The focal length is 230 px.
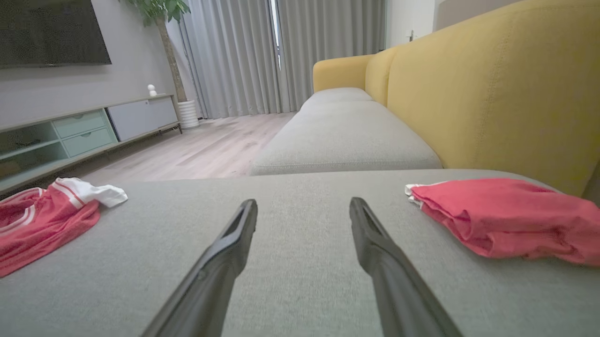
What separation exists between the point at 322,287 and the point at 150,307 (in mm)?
172

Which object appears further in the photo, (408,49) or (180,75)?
(180,75)

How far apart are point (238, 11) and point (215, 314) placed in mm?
4170

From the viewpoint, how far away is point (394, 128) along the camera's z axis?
828 mm

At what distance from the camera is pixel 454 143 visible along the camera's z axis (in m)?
0.604

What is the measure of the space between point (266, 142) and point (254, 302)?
2.069 m

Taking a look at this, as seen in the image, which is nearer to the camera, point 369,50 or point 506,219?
point 506,219

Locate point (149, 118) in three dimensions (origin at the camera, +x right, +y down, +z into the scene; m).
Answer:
(-1.641, -0.752, 2.482)

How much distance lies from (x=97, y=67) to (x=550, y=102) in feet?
10.918

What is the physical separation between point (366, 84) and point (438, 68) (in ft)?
6.079

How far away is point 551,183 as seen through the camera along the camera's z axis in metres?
0.518

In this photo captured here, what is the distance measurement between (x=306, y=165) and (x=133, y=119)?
7.945 ft

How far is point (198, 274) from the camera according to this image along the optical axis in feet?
0.232

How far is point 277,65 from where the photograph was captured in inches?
137.06

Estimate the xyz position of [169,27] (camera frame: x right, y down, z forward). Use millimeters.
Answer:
(-1876, -2301, 3230)

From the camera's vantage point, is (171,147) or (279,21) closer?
(171,147)

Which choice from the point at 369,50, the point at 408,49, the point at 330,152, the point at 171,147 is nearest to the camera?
the point at 330,152

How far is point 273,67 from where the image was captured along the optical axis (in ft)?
11.465

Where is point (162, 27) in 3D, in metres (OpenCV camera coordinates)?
(-1.731, -2.013, 2.812)

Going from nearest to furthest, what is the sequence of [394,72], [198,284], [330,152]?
[198,284]
[330,152]
[394,72]

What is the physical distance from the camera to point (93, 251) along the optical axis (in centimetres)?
30.7

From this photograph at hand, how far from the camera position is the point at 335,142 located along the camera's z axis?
2.343 ft

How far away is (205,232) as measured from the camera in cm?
31.5
